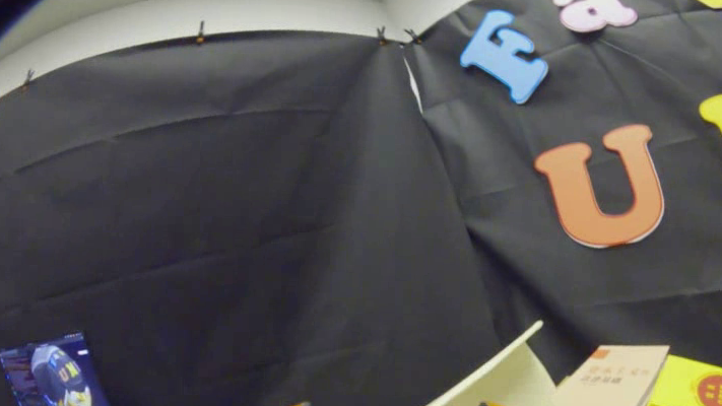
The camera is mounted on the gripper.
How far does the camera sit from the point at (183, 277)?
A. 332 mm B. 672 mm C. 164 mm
B
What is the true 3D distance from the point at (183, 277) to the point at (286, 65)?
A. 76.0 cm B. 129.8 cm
A
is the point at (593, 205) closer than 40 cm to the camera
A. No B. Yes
A
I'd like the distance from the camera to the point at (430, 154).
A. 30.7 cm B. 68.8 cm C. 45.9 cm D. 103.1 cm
D
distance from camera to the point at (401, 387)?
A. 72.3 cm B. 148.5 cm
A
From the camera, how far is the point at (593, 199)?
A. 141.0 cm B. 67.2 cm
B
